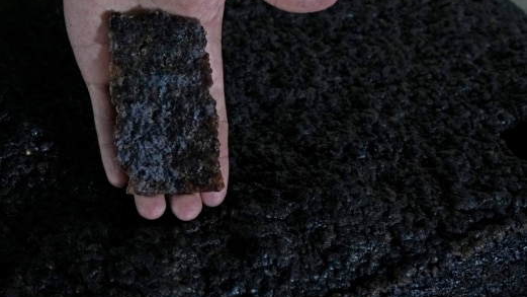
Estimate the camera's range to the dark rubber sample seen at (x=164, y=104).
67.1 centimeters
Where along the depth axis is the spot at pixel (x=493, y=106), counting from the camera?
72.9 centimeters
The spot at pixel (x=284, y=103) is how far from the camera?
73.1 centimeters
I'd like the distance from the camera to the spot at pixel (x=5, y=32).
76.6 centimeters
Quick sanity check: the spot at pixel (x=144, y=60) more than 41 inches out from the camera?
no
